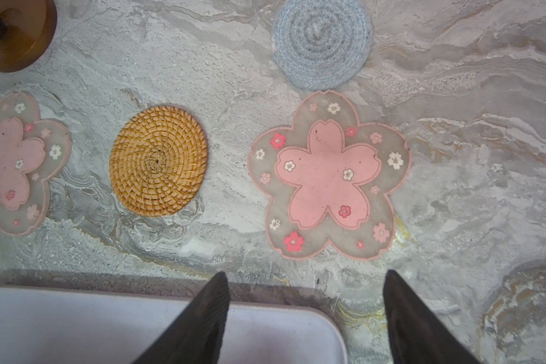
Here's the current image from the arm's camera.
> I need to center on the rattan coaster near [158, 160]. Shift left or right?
left
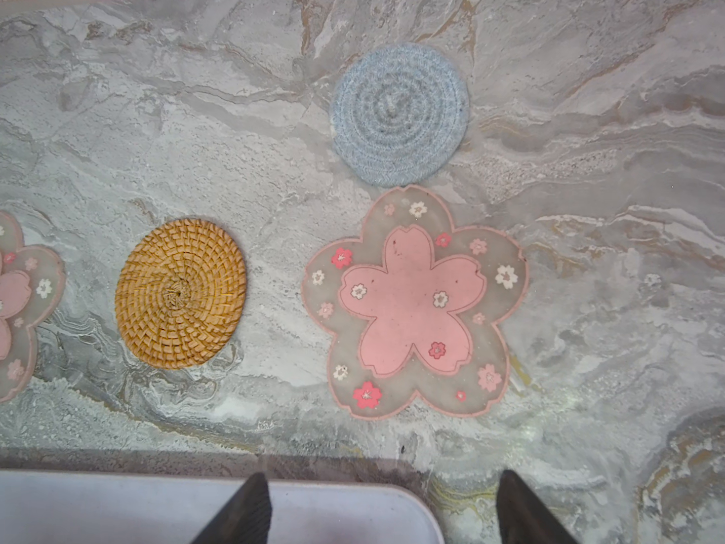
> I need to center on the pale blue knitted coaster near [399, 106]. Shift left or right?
right
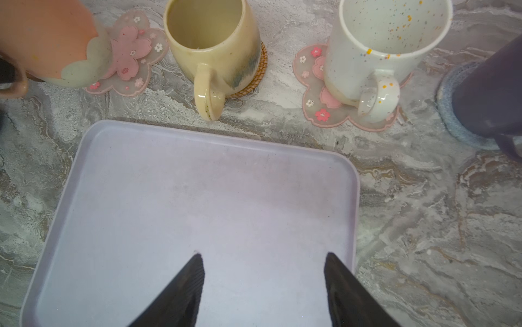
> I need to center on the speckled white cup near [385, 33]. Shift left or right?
right
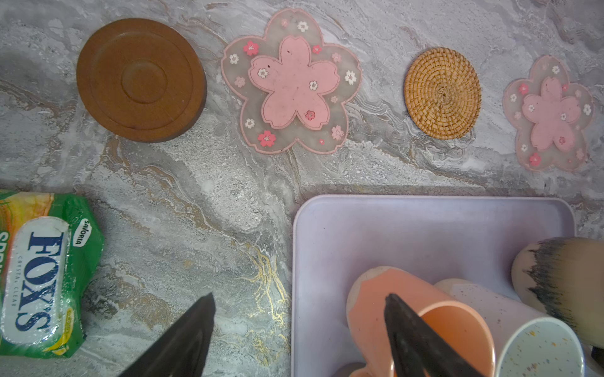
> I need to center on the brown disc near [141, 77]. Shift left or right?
left
